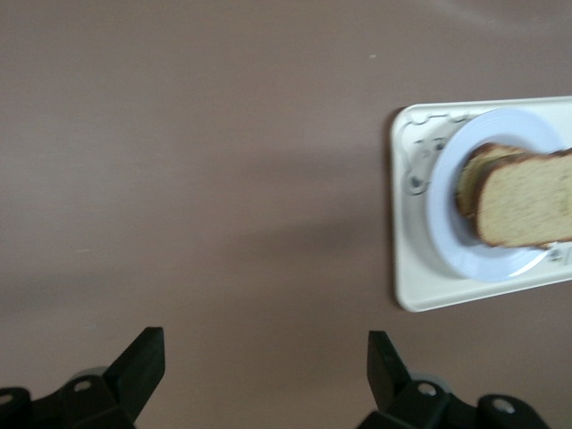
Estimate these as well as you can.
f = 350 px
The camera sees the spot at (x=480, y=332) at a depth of 50.7 cm.
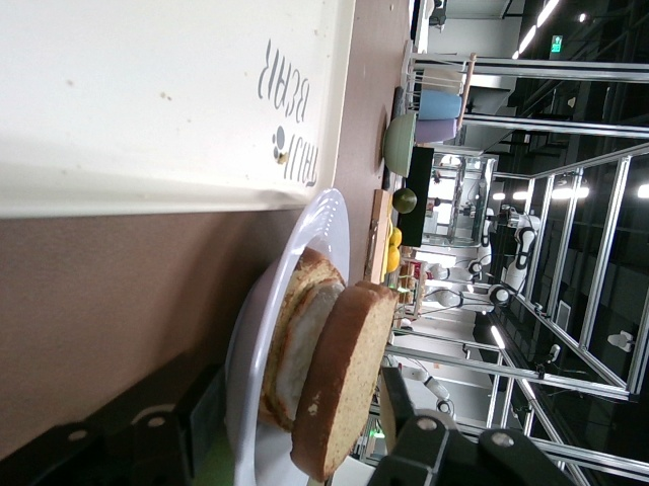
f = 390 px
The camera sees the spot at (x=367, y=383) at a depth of 25.1 cm.
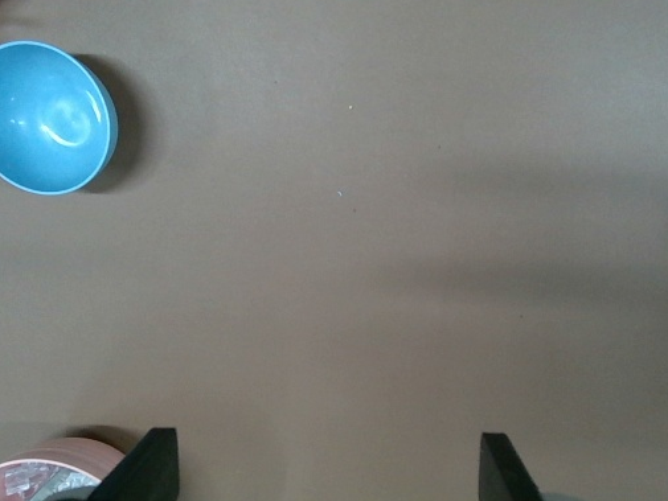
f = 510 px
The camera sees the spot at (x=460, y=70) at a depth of 49.5 cm.
